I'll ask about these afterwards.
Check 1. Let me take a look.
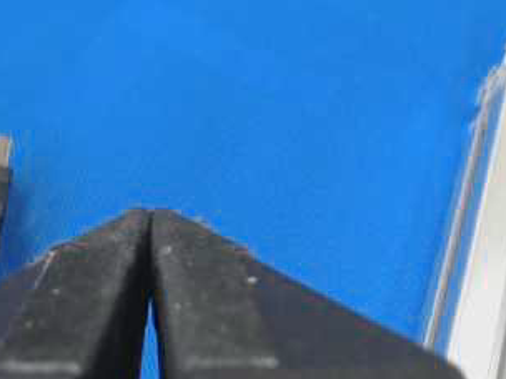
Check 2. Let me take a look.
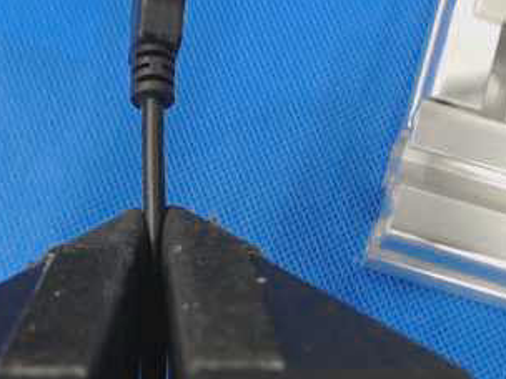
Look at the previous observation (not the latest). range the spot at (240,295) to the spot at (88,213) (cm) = 18.7
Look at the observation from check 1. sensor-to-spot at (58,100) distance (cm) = 31.2
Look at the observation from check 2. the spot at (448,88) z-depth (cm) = 21.7
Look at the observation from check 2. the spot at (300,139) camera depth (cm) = 24.3
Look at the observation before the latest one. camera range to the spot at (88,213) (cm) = 28.7
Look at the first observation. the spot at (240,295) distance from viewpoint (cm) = 10.5
